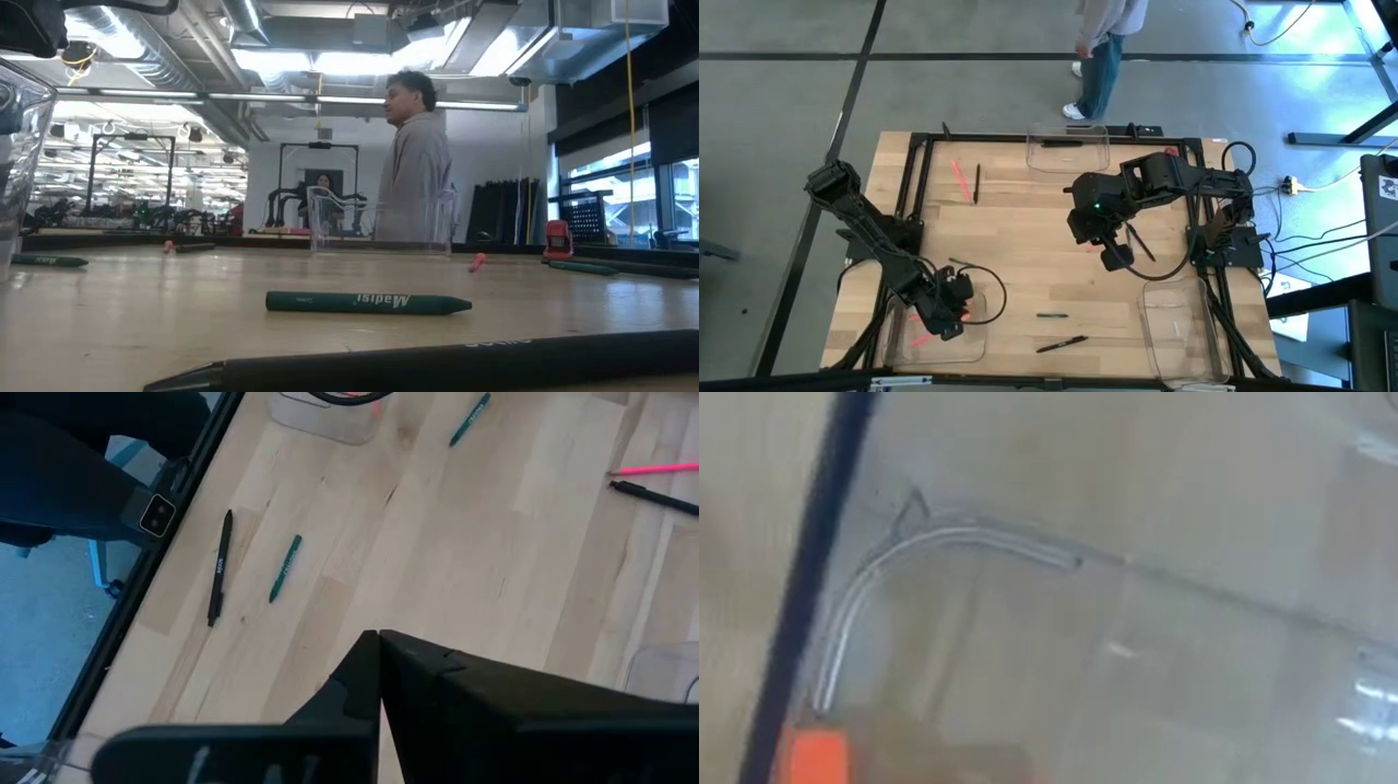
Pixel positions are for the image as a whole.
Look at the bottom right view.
**how far between the spot at (1304, 703) and the spot at (787, 701)
(Unit: mm) No need to be exact. Write numbers in words.**
one hundred three millimetres

**The spot at (787, 701) or the spot at (1227, 649), farther from camera?**
the spot at (1227, 649)

**please estimate depth for the spot at (1133, 728)
(Unit: mm) No need to be exact. Write numbers in words.**
one hundred seventy millimetres

**The spot at (1304, 703) — depth in mm? No need to be exact. Write numbers in words.**
one hundred eighty-four millimetres

**Would you say the spot at (798, 502) sits under 70 millimetres away from the camera?**
no

**If I'm looking through this camera, how far away is the spot at (1026, 485) in mm? No need to be exact. Write numbers in words.**
one hundred sixty-seven millimetres

**Please report the distance between the lens and the spot at (1312, 436). (Unit: mm) No need to be exact. Write numbers in words.**
one hundred ninety millimetres

